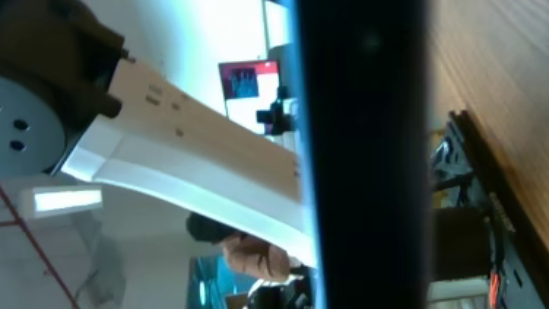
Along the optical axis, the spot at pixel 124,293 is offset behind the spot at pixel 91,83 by 4561 mm.
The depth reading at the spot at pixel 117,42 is 284 mm.
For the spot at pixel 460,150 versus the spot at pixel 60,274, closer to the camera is the spot at pixel 460,150.
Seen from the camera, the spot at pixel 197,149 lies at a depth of 282 mm.
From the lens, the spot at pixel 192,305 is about 4745 mm away.
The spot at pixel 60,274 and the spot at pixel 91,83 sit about 4950 mm from each other.
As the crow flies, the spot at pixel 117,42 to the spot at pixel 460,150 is 339 mm.
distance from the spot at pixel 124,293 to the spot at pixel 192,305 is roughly 659 mm
